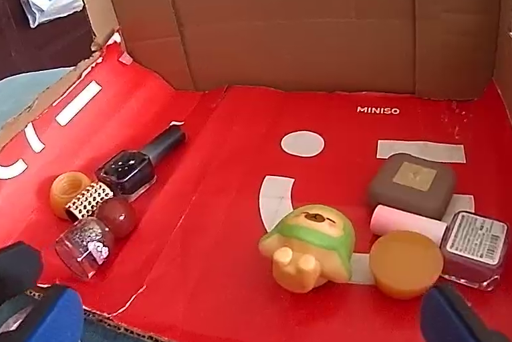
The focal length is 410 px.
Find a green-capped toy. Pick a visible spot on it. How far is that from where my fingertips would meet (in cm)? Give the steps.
Where the fingertips would meet: at (253, 283), depth ≈ 12.9 cm
Green-capped toy: at (309, 247), depth ≈ 18.3 cm
Forward = object depth − fingertip depth = 18.3 − 12.9 = 5.4 cm
Right of the fingertips ≈ 2.6 cm
Down from the fingertips ≈ -0.1 cm
Total distance = √(forward² + right² + down²) = √(5.4² + 2.6² + (-0.1)²) = 6.0 cm
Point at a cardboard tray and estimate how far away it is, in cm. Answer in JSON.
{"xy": [384, 17], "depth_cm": 29.8}
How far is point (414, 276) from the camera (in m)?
0.178
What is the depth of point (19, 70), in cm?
102.9
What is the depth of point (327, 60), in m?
0.338
